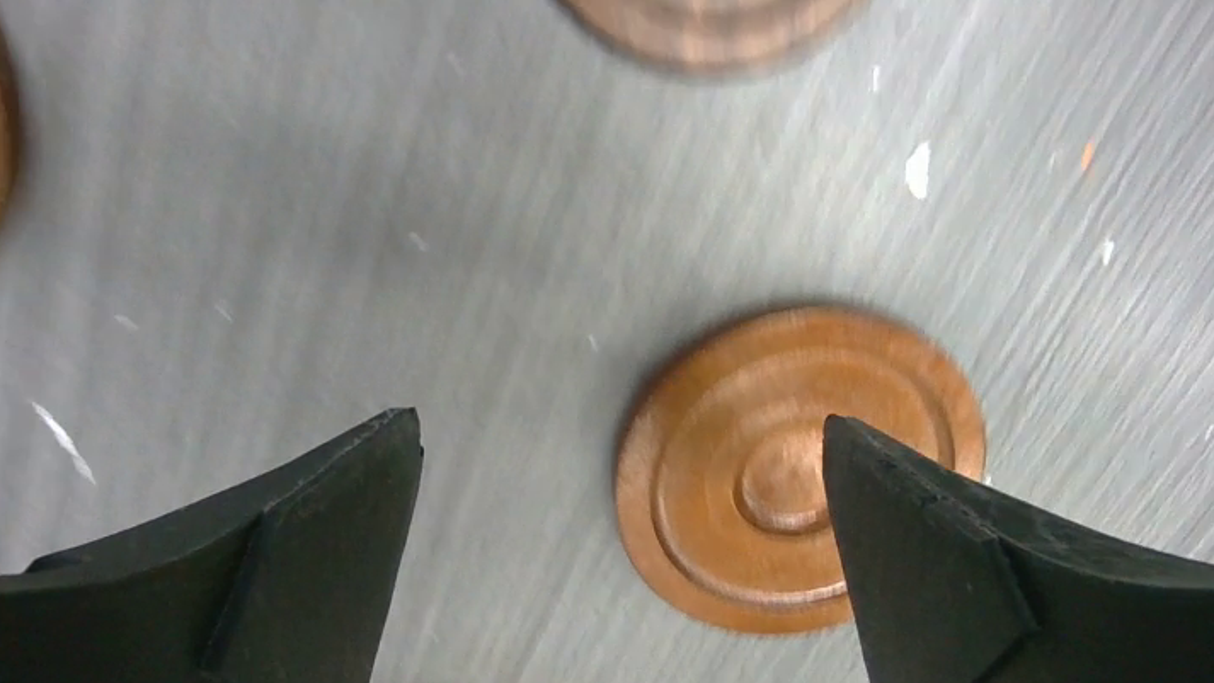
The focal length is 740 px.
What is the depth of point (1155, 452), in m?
0.233
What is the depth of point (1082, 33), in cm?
18.3
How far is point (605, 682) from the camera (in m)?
0.249
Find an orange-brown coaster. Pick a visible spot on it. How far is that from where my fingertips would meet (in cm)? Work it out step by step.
Where the fingertips would meet: pixel (619, 427), depth ≈ 14.9 cm
Orange-brown coaster: pixel (729, 542), depth ≈ 22.0 cm
Forward = object depth − fingertip depth = 22.0 − 14.9 = 7.1 cm
Right of the fingertips ≈ 3.2 cm
Down from the fingertips ≈ 4.3 cm
Distance = √(forward² + right² + down²) = √(7.1² + 3.2² + 4.3²) = 8.9 cm
